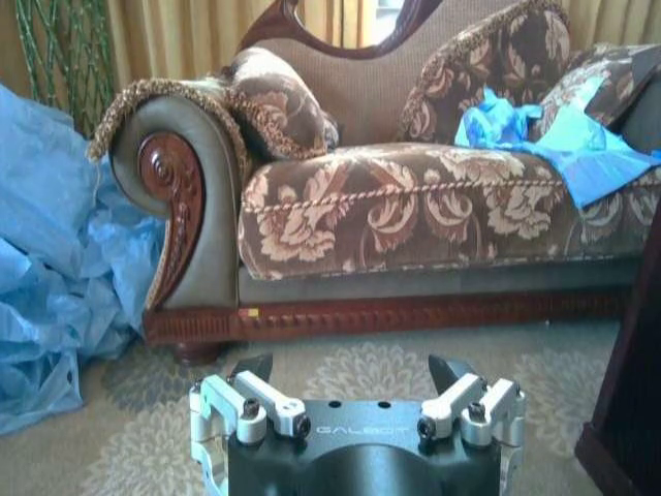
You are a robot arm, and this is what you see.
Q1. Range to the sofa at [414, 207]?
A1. 0.88 m

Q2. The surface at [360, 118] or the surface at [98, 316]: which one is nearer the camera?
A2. the surface at [98, 316]

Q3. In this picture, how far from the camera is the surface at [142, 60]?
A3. 1.84 m

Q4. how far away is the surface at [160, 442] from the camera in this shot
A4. 0.82 m

